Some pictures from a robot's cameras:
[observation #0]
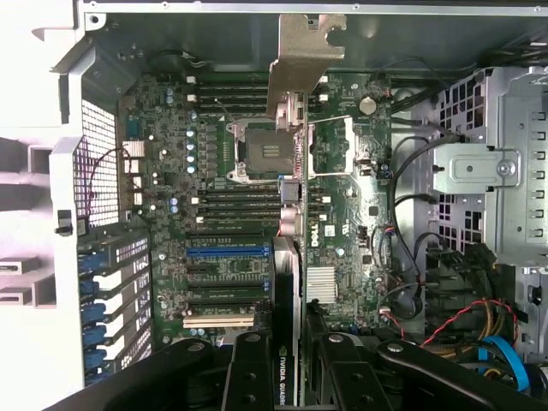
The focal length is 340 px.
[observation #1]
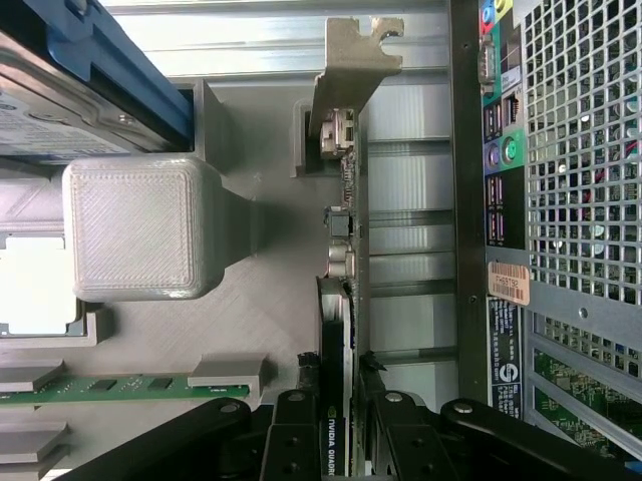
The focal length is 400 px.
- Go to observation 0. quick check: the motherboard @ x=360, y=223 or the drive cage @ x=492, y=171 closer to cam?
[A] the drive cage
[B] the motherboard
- A
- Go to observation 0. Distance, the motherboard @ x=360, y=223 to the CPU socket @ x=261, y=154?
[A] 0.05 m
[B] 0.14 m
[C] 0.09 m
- B
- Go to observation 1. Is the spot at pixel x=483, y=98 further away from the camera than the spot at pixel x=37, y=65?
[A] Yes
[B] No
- A
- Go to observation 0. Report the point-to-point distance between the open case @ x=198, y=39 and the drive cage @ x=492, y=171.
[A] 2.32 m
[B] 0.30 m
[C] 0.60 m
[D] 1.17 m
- B
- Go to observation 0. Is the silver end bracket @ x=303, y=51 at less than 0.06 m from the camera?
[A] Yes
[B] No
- B
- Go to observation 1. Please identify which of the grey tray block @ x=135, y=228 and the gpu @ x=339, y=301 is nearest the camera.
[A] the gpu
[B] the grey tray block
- B
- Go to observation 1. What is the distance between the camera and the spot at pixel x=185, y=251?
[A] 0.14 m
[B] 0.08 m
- B
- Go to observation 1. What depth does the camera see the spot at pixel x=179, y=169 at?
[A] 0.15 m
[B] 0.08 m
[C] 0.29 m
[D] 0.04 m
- B
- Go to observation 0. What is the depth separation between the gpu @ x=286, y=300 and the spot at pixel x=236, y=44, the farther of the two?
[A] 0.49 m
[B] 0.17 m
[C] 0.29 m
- B
